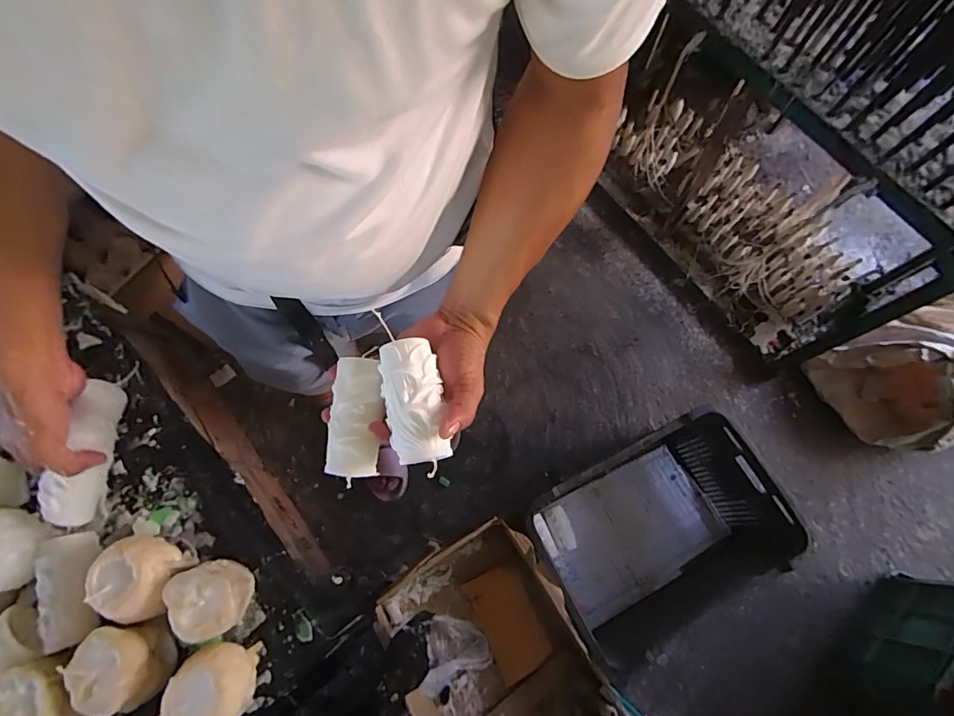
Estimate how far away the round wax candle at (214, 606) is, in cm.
50.4
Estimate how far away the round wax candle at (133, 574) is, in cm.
50.8
